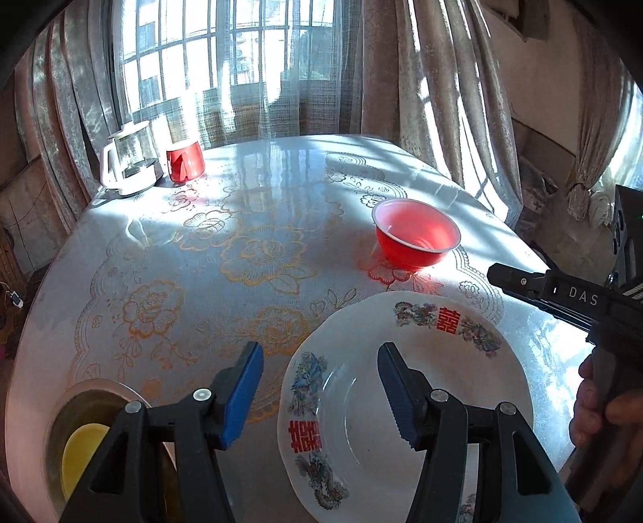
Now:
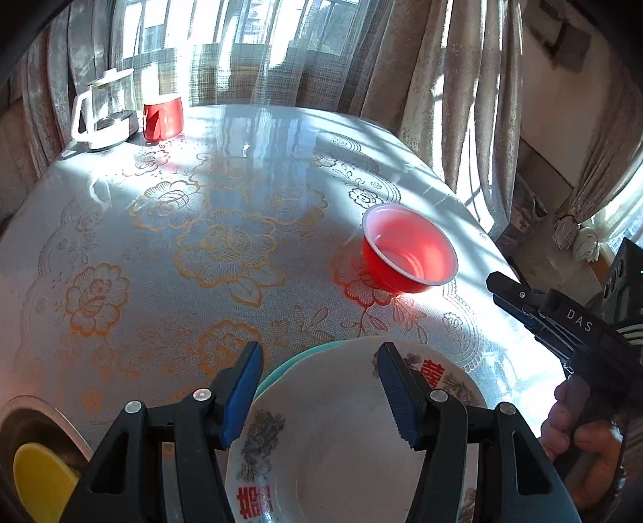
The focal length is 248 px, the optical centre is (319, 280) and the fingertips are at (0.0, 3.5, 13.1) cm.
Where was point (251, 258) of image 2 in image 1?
[286, 260]
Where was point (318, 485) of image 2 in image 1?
[363, 427]
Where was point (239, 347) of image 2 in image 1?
[284, 325]
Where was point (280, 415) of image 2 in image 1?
[323, 357]
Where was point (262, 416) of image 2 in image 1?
[308, 357]
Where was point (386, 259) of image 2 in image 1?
[397, 239]
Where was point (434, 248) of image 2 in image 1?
[439, 227]
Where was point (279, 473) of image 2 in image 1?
[326, 411]
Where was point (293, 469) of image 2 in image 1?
[338, 409]
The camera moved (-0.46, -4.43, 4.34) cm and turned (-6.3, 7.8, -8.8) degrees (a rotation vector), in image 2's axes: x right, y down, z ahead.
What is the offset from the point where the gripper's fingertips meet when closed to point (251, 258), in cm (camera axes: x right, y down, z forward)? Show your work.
Match in image 1: (286, 260)
Lens distortion: small
Without the rotation = (286, 260) rotated by (6.3, -7.8, 8.8) degrees = (256, 224)
Parallax in y = 224 - 258 = -34 px
Pixels from centre = 224 - 280 = -56 px
Depth = (focal length · move down - pixels from centre · move ahead) / parallax = (248 · (-4.43) - (-56) · 4.34) / (-34) = (-1098.64 - (-243.04)) / (-34) = -855.6 / (-34) = 25.2 cm
Right of the camera ≈ -7.1 cm
Down from the camera ≈ -2.3 cm
From the fingertips = (right, down, depth) - fingertips = (-7.1, -2.3, 25.2) - (0.0, 3.5, 13.1) = (-7.1, -5.8, 12.1) cm
If I closed now, would that point be between the fingertips? no
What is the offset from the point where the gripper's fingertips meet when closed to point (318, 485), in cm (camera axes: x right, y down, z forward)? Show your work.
Match in image 1: (363, 427)
Lens distortion: too large to triangulate
Estimated depth ≈ 12.3 cm
Right of the camera ≈ -0.1 cm
Down from the camera ≈ 13.6 cm
From the fingertips = (right, down, depth) - fingertips = (-0.1, 13.6, 12.3) - (0.0, 3.5, 13.1) = (-0.1, 10.1, -0.8) cm
If I closed now, would that point be between the fingertips? no
